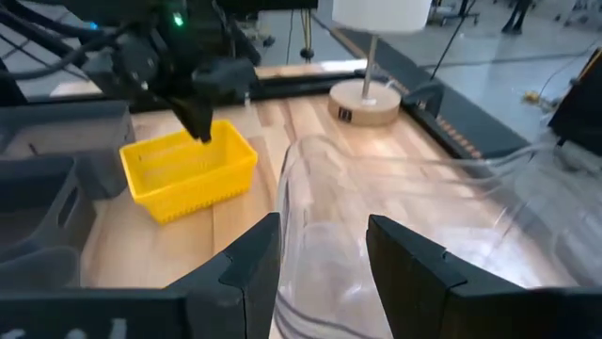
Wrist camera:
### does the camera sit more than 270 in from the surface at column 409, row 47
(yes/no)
no

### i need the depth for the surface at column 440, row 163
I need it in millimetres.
490 mm

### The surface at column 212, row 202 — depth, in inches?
15.8 in

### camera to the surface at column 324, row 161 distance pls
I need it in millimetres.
487 mm

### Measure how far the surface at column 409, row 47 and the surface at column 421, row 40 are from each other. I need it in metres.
0.344 m

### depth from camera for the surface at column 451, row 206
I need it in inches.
16.4 in

